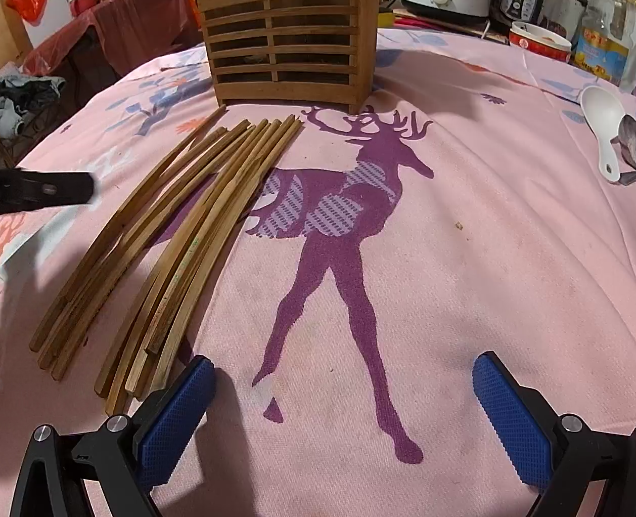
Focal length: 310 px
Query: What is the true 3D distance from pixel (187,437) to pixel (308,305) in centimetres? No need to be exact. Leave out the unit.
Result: 7
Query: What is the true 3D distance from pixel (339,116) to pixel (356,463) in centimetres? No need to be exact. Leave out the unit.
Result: 23
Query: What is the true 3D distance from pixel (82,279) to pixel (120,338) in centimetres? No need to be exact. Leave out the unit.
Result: 6
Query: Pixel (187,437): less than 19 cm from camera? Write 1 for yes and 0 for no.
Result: 1
